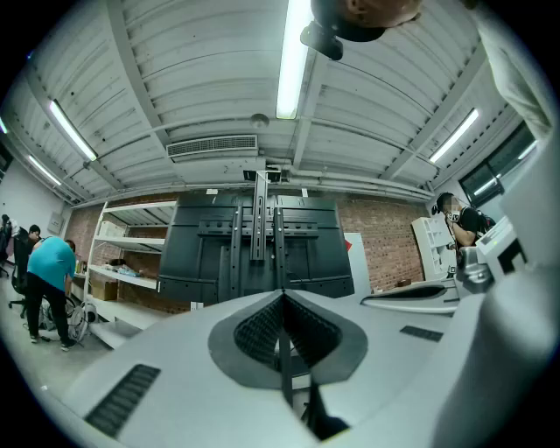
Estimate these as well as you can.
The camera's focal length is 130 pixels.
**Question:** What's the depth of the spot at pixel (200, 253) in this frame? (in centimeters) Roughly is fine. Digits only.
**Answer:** 66

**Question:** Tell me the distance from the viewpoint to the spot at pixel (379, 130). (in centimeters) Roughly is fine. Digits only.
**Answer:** 141

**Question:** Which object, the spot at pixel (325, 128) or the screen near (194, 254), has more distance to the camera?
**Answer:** spot at pixel (325, 128)

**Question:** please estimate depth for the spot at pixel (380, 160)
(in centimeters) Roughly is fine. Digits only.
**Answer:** 191

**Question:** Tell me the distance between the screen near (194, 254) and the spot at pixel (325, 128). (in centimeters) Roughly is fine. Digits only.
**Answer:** 200

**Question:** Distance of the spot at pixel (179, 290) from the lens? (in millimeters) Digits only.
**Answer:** 550

